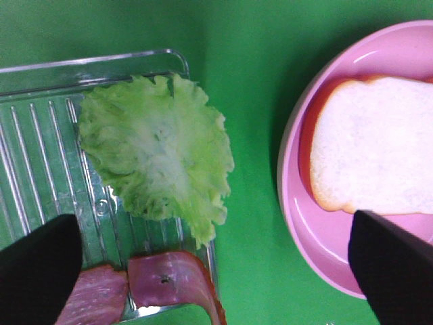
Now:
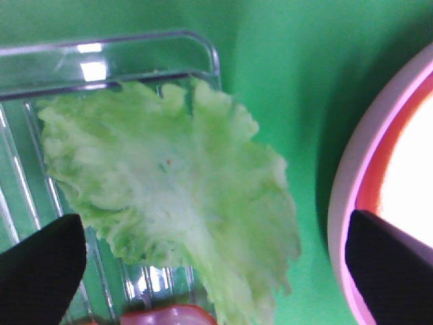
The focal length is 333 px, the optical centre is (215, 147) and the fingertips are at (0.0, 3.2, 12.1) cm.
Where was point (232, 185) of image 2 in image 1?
[198, 137]
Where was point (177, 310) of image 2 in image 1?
[170, 254]
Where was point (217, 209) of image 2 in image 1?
[191, 157]
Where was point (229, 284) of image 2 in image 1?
[200, 207]
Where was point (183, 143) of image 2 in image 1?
[168, 115]
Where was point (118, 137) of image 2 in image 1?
[129, 115]
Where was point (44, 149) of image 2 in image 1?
[79, 130]
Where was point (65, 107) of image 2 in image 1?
[99, 93]
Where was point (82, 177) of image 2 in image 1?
[103, 149]
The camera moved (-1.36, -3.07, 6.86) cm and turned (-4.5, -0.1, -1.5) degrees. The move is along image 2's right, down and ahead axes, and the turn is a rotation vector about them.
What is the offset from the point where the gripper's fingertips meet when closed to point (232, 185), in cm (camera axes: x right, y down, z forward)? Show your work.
Same point in image 1: (198, 137)
Lens distortion: small
With the camera's turn undone = (198, 137) rotated by (4.5, 0.1, 1.5) degrees = (199, 110)
Shift in y = 110 - 185 = -75 px
Pixels from centre = 110 - 147 = -37 px
Depth = (focal length * move down - pixels from centre * move ahead) / shift = (333 * (-3.07) - (-37) * 6.86) / (-75) = (-1022.31 - (-253.82)) / (-75) = -768.49 / (-75) = 10.2 cm
Right of the camera = (x - centre x) * depth / focal length = (232 - 215) * 10.2 / 333 = 0.5 cm
Down from the camera = (y - centre y) * depth / focal length = (185 - 147) * 10.2 / 333 = 1.2 cm
Offset = (right, down, depth) - fingertips = (0.5, 1.2, 10.2) - (0.0, 3.2, 12.1) = (0.5, -2.0, -1.9) cm
Would the fingertips close on that exact spot? no
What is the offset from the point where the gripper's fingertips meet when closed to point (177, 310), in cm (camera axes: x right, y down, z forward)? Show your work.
Same point in image 1: (170, 254)
Lens distortion: small
With the camera's turn undone = (170, 254) rotated by (4.5, 0.1, 1.5) degrees = (169, 225)
Shift in y = 225 - 310 = -85 px
Pixels from centre = 225 - 147 = 78 px
Depth = (focal length * move down - pixels from centre * move ahead) / shift = (333 * (-3.07) - 78 * 6.86) / (-85) = (-1022.31 - 535.08) / (-85) = -1557.39 / (-85) = 18.3 cm
Right of the camera = (x - centre x) * depth / focal length = (177 - 215) * 18.3 / 333 = -2.1 cm
Down from the camera = (y - centre y) * depth / focal length = (310 - 147) * 18.3 / 333 = 9.0 cm
Offset = (right, down, depth) - fingertips = (-2.1, 9.0, 18.3) - (0.0, 3.2, 12.1) = (-2.1, 5.8, 6.2) cm
Would the fingertips close on that exact spot? no
